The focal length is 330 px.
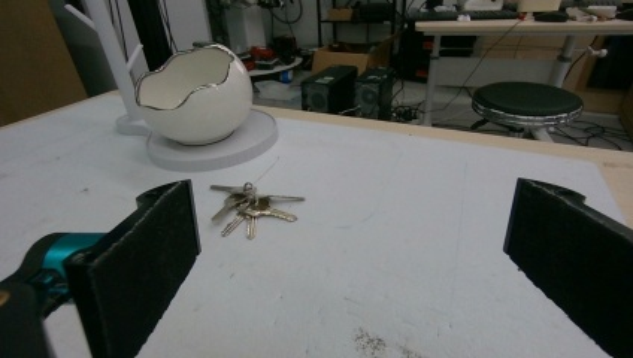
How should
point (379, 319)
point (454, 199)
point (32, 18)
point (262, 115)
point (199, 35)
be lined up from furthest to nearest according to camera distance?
point (199, 35), point (32, 18), point (262, 115), point (454, 199), point (379, 319)

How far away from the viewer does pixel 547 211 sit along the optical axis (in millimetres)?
78

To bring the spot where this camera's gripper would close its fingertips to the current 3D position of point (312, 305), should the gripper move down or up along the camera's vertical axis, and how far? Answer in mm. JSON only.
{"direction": "down", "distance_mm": 78}

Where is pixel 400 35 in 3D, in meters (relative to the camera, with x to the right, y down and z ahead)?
(0.694, -1.178, 2.655)

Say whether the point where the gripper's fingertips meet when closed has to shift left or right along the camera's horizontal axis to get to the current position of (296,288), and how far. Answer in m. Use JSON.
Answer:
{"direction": "left", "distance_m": 0.023}

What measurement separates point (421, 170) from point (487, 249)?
11.9cm

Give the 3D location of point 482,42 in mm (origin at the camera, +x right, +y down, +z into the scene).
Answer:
(1149, -938, 2222)

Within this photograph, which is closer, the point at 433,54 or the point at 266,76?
the point at 433,54

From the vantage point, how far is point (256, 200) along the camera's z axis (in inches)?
12.03

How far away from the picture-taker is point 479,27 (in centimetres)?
120.4

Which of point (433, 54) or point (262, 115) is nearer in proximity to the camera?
point (262, 115)

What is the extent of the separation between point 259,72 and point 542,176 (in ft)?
9.503

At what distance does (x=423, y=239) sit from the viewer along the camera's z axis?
262 mm

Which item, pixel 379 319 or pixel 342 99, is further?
pixel 342 99

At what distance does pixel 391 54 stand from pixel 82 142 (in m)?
2.724

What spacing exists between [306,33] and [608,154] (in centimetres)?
340.1

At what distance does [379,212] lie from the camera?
0.957 feet

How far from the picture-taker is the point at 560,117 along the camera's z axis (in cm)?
98.2

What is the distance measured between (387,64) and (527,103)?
6.242 feet

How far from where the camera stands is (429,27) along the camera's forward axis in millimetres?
1266

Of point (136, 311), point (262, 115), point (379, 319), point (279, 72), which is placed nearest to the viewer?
point (136, 311)

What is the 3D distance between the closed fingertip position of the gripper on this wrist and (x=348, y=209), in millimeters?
188

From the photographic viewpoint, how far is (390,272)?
235 mm

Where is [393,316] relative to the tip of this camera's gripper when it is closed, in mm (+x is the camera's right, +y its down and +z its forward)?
(40, 81, 93)

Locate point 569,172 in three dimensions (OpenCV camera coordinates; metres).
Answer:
(0.261, -0.006, 0.332)

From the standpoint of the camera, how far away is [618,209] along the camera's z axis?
0.281m

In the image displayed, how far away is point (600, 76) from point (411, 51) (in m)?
1.241
